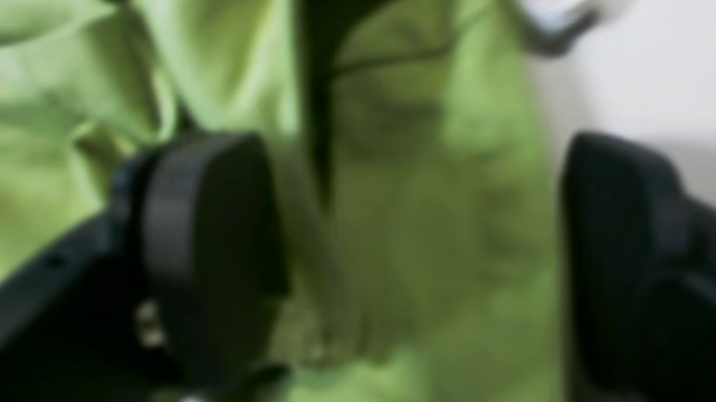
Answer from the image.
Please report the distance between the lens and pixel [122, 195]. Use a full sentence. Seen from the camera, pixel [122, 195] lies at a depth of 86 mm.
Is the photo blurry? Yes, the photo is blurry.
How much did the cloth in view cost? I can't tell the cloth's price from this photo.
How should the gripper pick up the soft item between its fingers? Pinch a fold and lift gently.
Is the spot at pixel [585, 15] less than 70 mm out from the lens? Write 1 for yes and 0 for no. 0
